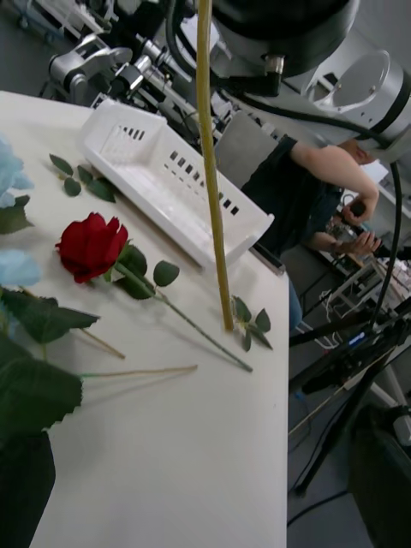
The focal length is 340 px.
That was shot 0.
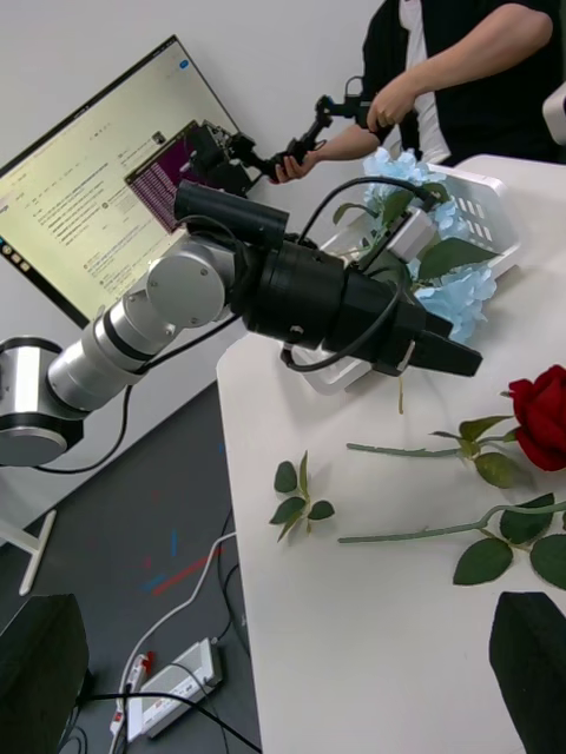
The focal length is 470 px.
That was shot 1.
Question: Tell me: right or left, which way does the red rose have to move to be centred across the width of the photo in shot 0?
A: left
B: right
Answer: B

